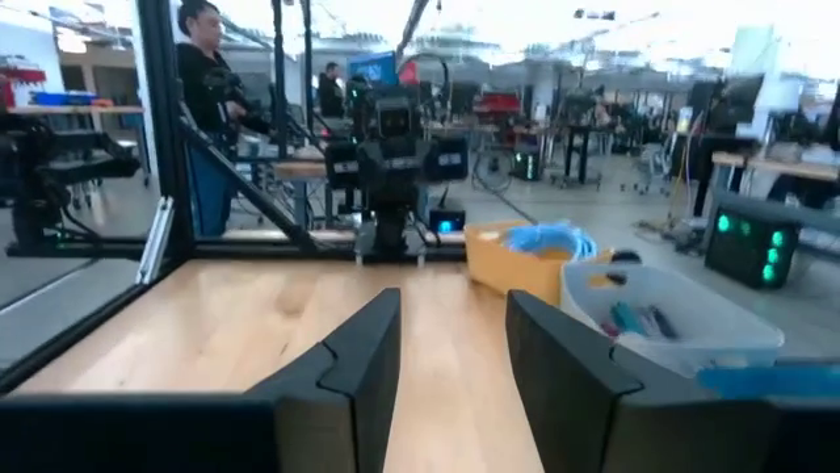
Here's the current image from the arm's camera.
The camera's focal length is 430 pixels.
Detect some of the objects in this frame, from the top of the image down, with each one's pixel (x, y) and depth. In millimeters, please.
1. blue plastic object: [71, 99]; 3948 mm
2. black device with green lights: [526, 166]; 5482 mm
3. blue cable bundle: [576, 242]; 629 mm
4. black device with green lights: [755, 251]; 2920 mm
5. yellow box: [490, 263]; 639 mm
6. clear plastic bin: [712, 330]; 429 mm
7. blue plastic object: [809, 380]; 340 mm

